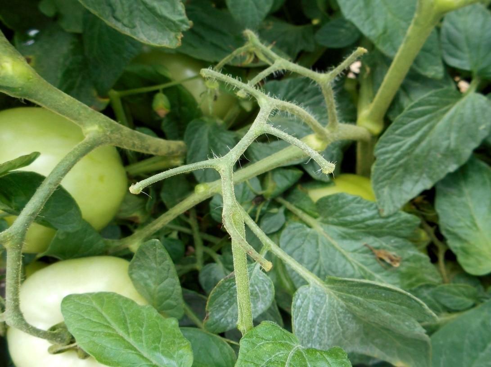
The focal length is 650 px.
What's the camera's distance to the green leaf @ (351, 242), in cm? The depth is 36.4 centimeters.
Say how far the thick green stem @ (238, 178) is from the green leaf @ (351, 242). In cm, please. Best guess: 8.1 centimeters.
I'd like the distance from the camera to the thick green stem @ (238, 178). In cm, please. 32.6 centimeters from the camera.
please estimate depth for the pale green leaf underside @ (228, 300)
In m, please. 0.303 meters, roughly.
